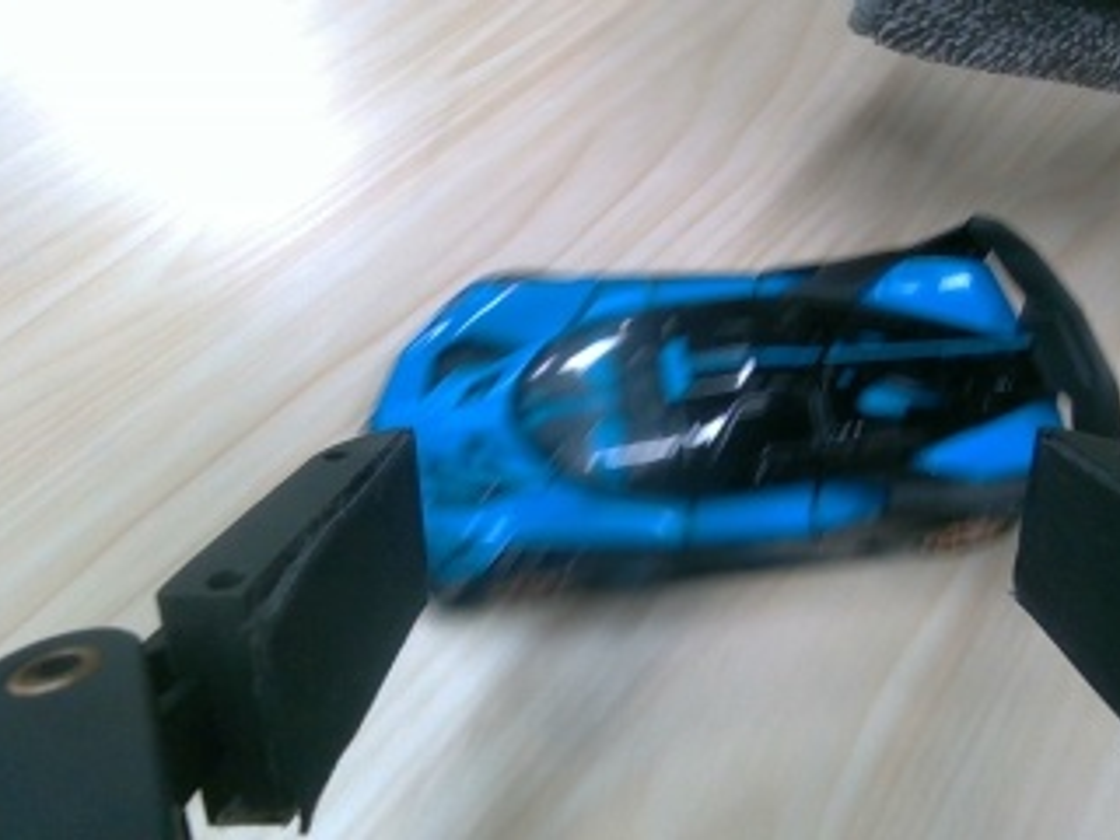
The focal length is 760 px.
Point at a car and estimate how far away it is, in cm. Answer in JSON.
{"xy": [677, 425], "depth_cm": 14.1}
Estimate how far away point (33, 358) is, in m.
0.172
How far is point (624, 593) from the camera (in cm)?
15.8
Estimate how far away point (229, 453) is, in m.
0.165
